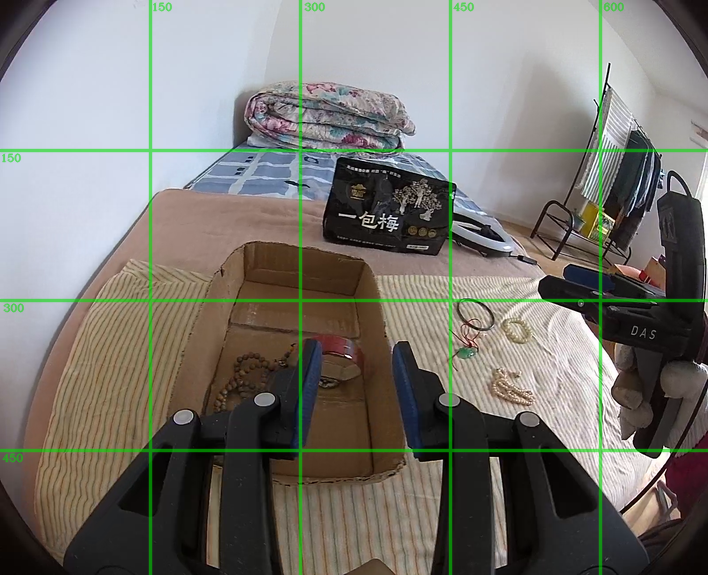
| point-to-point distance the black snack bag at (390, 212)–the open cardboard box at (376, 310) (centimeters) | 25 |
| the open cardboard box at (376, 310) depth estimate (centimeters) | 29 |
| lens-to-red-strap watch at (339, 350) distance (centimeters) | 23 |
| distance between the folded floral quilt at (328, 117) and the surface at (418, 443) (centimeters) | 120 |
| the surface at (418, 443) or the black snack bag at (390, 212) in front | surface at (418, 443) |
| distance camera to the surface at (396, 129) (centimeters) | 107 |
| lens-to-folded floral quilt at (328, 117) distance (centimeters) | 101 |
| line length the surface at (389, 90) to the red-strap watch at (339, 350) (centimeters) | 163 |
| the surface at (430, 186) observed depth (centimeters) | 47 |
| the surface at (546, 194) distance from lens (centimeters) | 186 |
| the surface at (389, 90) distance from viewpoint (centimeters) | 133 |
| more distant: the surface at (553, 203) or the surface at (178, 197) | surface at (553, 203) |
